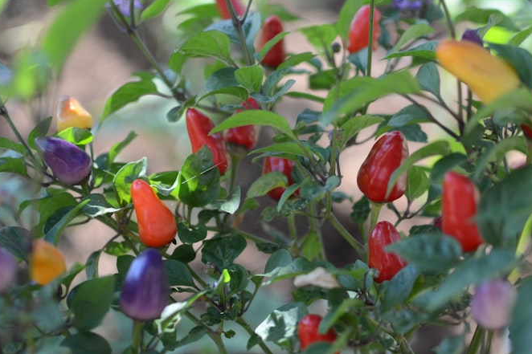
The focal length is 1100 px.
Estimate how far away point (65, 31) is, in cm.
23.8
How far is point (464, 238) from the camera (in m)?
0.30
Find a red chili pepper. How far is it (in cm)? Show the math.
Pixel: (460, 211)
Endpoints: (452, 171), (468, 252)
Size in the image = sqrt((468 - 452)^2 + (252 - 171)^2) = 83 px
Physical size: about 2.3 cm
Depth = focal length * physical size / size in the image = 1100 * 2.3 / 83 = 30.5 cm
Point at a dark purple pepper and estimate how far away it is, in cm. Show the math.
Pixel: (145, 286)
Endpoints: (140, 319), (153, 248)
Size in the image = sqrt((153 - 140)^2 + (319 - 248)^2) = 72 px
Physical size: about 2.1 cm
Depth = focal length * physical size / size in the image = 1100 * 2.1 / 72 = 32.1 cm
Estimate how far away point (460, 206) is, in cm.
30.1
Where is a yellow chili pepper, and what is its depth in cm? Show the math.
Pixel: (477, 69)
Endpoints: (436, 44), (513, 89)
Size in the image = sqrt((513 - 436)^2 + (89 - 44)^2) = 89 px
Physical size: about 2.4 cm
Depth = focal length * physical size / size in the image = 1100 * 2.4 / 89 = 29.7 cm
